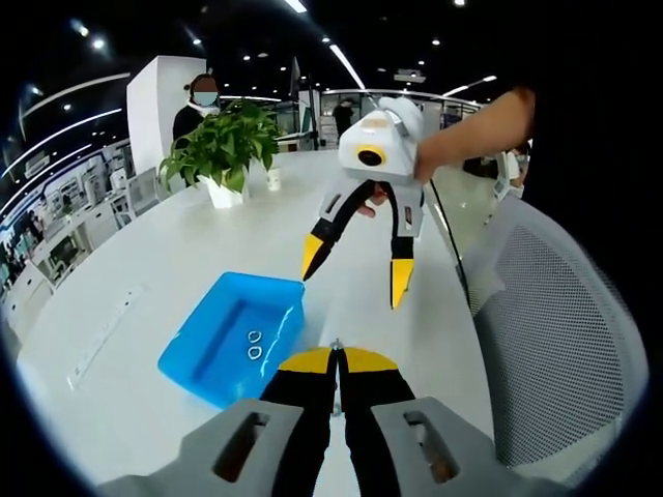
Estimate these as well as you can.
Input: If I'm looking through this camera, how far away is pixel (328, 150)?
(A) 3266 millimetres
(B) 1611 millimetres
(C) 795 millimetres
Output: B
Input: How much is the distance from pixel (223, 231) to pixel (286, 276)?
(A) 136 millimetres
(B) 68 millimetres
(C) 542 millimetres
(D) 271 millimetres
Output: D
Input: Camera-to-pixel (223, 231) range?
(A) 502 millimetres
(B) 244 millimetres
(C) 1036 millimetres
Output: A
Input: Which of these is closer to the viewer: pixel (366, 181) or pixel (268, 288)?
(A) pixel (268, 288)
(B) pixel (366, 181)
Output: B
